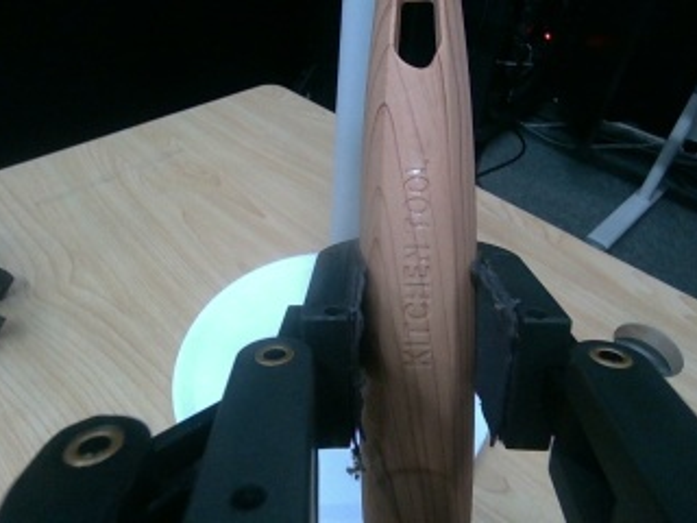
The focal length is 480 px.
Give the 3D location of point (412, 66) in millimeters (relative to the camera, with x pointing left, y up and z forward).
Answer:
(-13, 38, 91)

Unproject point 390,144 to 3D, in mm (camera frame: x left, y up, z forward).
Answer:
(-8, 22, 88)

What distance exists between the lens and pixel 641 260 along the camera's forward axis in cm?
126.5

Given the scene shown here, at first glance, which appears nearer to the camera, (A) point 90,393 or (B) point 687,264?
(A) point 90,393

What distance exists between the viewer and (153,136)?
0.541 m

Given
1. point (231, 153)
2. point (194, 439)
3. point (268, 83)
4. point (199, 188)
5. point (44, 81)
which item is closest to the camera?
point (194, 439)

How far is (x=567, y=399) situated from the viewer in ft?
0.230

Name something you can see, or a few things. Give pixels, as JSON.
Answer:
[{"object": "white stand", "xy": [349, 120]}]

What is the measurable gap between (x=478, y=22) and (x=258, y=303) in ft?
4.562

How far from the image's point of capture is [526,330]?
7.2cm

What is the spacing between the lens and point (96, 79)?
1221 mm

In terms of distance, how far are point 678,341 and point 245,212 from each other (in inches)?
14.95

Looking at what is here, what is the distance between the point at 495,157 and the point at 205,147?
132.2cm

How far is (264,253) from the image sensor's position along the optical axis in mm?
409

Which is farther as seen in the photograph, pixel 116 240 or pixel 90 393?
pixel 116 240

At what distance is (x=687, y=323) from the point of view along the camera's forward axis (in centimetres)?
36.5

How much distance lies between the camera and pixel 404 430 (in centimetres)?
9.0

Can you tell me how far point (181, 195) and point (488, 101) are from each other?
4.621ft
